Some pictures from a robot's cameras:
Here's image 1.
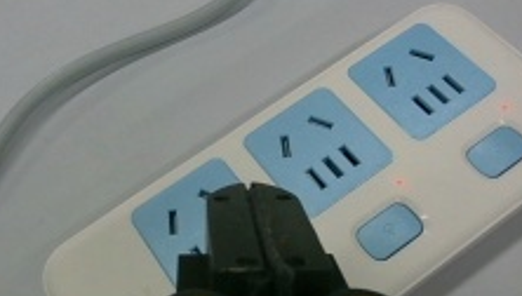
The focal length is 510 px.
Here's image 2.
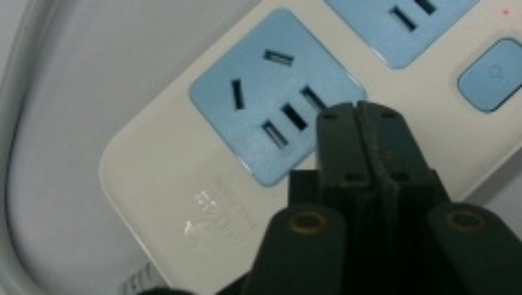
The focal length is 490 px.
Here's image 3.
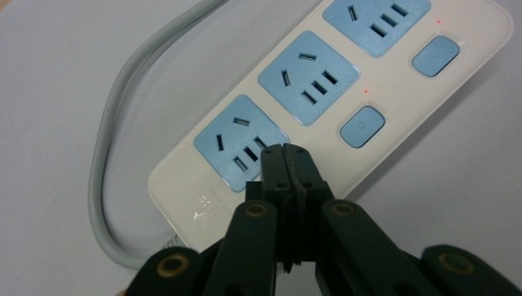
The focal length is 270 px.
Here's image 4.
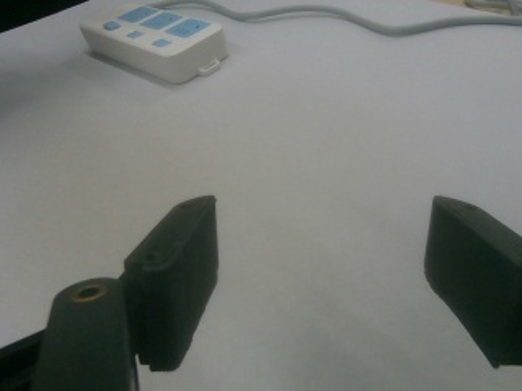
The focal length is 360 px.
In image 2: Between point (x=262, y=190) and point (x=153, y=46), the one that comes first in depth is point (x=262, y=190).
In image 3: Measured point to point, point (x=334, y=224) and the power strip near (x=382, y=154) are 6 centimetres apart.
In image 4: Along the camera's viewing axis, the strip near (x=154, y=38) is 34 centimetres out.
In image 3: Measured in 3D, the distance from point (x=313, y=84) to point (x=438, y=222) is 9 centimetres.
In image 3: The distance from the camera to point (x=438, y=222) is 13 centimetres.
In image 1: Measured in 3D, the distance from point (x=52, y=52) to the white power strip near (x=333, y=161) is 14 centimetres.
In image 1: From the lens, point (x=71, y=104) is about 21 centimetres away.
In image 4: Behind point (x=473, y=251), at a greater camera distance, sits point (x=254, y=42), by 29 centimetres.
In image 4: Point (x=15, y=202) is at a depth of 26 centimetres.
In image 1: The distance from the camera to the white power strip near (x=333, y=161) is 16 centimetres.
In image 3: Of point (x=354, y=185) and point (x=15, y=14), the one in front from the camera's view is point (x=354, y=185).
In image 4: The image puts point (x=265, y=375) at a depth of 16 centimetres.
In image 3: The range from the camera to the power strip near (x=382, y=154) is 11 centimetres.
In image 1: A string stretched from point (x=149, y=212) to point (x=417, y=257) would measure 8 centimetres.
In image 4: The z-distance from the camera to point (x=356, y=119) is 27 centimetres.
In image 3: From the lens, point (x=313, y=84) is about 12 centimetres away.
